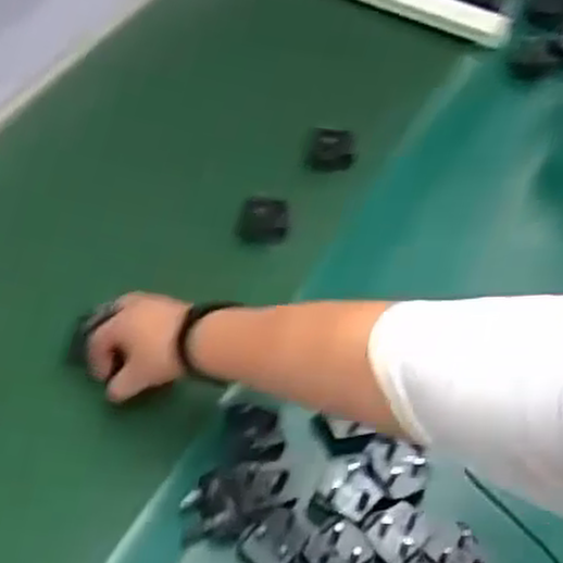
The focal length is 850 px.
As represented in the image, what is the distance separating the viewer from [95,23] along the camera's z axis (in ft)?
3.76

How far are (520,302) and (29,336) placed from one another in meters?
0.88

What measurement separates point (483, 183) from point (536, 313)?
2.132 feet

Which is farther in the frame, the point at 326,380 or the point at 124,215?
the point at 124,215

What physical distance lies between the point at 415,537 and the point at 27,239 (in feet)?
2.22

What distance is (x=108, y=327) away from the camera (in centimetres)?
72.9

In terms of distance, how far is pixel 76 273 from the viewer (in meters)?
1.17

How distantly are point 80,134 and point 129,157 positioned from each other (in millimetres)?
71

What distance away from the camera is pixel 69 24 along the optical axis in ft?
3.63

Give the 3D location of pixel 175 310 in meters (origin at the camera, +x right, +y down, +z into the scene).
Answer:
(-0.086, 0.023, 0.690)

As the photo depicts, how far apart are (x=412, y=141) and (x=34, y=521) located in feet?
1.99

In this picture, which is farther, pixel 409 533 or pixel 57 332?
pixel 57 332

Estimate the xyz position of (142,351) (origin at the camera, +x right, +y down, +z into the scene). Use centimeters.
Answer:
(-11.4, 5.8, 70.3)

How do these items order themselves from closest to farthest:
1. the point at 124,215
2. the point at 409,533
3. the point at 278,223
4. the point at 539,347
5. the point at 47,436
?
1. the point at 539,347
2. the point at 409,533
3. the point at 47,436
4. the point at 278,223
5. the point at 124,215

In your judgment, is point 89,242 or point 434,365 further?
point 89,242

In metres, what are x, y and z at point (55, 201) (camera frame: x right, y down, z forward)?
(-0.294, -0.104, 1.107)

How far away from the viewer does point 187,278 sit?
47.99 inches

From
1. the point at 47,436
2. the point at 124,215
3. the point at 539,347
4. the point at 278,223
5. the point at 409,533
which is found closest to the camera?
the point at 539,347

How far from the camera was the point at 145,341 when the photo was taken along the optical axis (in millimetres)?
703

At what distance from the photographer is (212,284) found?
4.028ft

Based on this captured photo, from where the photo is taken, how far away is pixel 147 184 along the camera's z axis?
1124 millimetres

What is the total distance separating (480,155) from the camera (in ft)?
3.43

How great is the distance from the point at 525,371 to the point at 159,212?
803 mm
